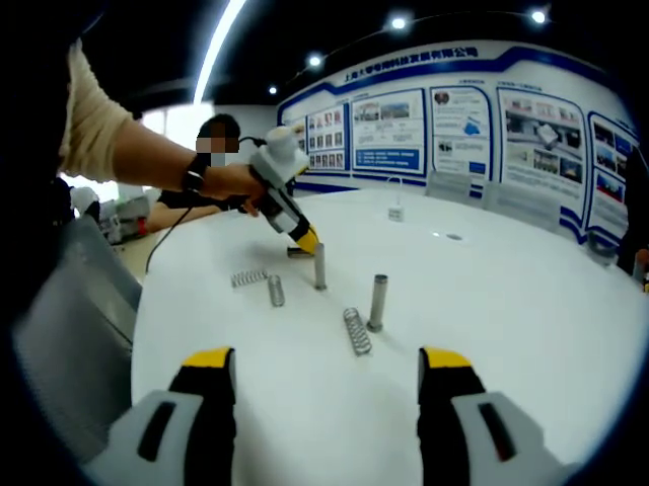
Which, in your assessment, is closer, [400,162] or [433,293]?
[433,293]

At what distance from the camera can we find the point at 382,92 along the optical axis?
207.0cm

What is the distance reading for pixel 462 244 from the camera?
391 mm

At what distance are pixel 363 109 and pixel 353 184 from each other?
3.712 ft

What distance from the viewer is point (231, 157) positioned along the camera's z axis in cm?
404.5

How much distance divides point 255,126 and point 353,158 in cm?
289.7

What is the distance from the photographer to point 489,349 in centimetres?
14.5

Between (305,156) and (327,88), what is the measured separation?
3.58 meters

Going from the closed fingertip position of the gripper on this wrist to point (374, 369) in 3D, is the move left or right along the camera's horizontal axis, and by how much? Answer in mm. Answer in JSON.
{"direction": "right", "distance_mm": 34}

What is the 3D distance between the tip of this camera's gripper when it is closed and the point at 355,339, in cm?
6.0

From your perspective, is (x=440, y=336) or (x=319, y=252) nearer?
(x=440, y=336)

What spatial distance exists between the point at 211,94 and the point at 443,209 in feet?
16.57

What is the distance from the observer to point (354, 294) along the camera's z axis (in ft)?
0.83

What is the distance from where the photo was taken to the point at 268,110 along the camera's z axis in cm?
418.4

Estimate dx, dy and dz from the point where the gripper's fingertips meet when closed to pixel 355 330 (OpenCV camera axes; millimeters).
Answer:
(22, 13, 64)

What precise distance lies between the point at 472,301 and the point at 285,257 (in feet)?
0.95

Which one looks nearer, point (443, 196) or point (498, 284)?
point (498, 284)

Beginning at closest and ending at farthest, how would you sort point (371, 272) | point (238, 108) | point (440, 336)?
point (440, 336) → point (371, 272) → point (238, 108)

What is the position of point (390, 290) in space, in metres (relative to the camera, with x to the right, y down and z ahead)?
(0.079, 0.050, 0.256)

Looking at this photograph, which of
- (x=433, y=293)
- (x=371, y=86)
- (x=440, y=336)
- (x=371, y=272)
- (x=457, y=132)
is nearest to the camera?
(x=440, y=336)

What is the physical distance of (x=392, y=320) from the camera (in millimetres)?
205

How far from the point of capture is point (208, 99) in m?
3.23

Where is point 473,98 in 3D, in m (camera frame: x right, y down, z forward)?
(1.392, -1.459, 1.285)

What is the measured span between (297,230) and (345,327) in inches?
6.39

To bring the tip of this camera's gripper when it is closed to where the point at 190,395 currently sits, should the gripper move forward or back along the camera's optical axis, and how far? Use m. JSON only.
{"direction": "back", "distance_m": 0.069}

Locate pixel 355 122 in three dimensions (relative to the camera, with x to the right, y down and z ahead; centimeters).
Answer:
(38.7, -180.9, 259.3)

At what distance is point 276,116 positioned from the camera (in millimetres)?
4353
